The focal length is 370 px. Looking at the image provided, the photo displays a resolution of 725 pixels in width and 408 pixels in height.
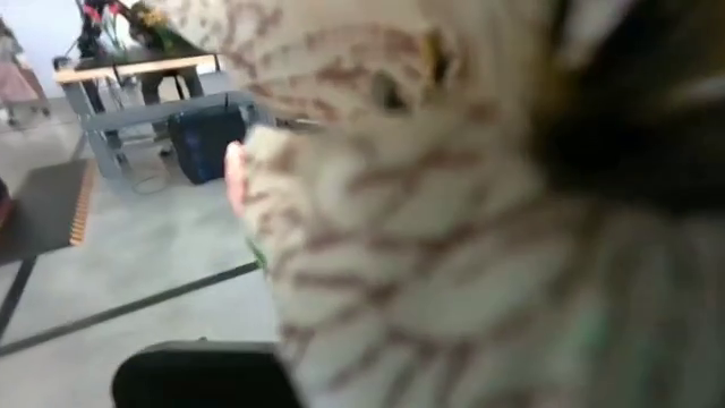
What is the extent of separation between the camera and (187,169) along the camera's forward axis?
283.8 cm

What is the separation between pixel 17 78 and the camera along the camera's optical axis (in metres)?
2.760

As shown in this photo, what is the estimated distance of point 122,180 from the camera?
2.813 meters

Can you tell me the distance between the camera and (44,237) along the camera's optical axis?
2166mm

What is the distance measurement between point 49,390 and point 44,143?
9.257 ft

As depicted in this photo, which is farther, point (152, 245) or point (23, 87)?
point (23, 87)

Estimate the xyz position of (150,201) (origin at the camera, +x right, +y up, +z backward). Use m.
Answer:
(-1.514, 0.047, -2.557)

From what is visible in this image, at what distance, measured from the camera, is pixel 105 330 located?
1599mm

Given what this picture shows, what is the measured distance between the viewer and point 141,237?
7.161ft

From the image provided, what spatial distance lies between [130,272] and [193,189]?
905 millimetres

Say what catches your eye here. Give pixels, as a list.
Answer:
- blossoms (454, 227)

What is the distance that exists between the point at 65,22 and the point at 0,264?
1.597 meters

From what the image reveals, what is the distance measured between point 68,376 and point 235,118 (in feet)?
6.321

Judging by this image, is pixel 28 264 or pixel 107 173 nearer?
pixel 28 264

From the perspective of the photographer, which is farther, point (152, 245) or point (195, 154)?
point (195, 154)

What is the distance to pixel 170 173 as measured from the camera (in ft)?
9.543

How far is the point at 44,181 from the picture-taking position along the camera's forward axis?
2756 millimetres

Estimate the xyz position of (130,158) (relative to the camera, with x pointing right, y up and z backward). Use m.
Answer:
(-2.056, 0.436, -3.184)
